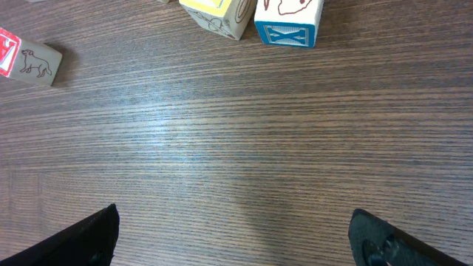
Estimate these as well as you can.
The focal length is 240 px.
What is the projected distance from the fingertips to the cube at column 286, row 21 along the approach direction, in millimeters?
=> 53
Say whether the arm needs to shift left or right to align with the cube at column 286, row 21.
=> right
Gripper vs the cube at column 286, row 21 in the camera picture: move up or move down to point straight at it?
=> up
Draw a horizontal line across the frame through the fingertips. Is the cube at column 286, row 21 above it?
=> yes
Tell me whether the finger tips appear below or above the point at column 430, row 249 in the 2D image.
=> above
